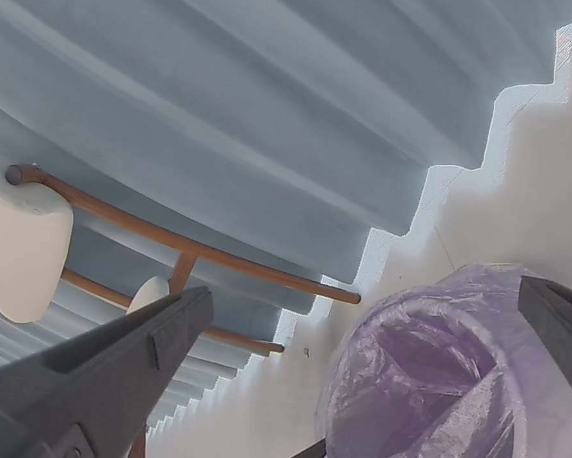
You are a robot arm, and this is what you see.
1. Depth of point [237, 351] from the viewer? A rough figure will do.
41 in
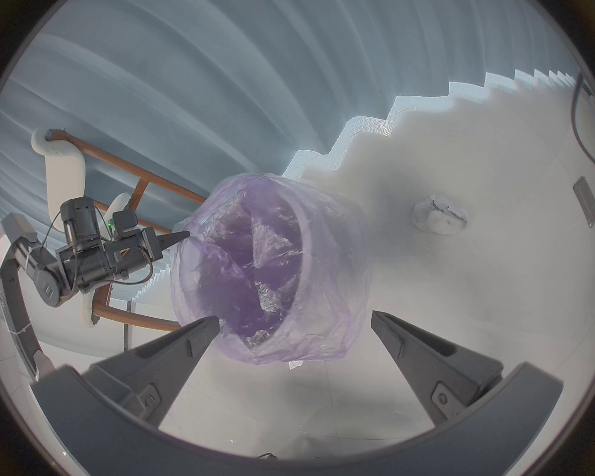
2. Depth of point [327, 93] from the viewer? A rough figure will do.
14 in
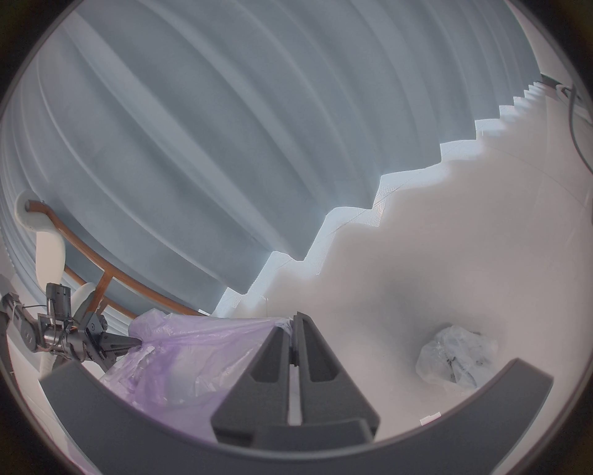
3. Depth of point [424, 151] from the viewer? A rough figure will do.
12 in
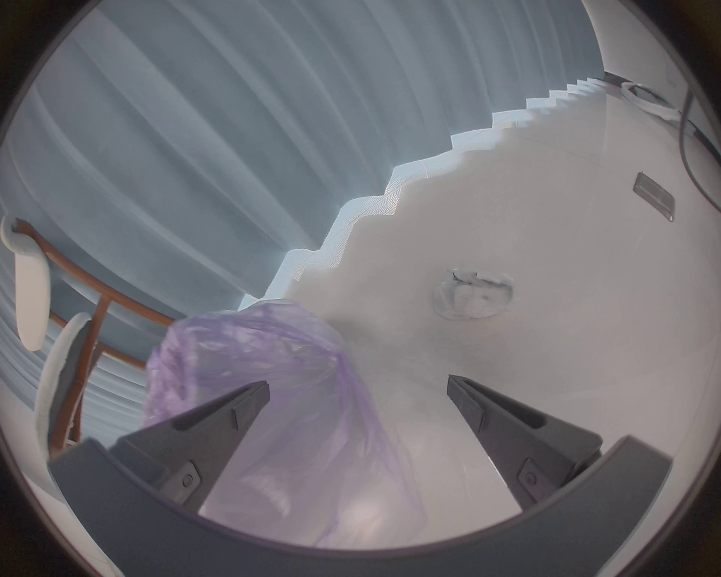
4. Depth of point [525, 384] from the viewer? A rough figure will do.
6 in
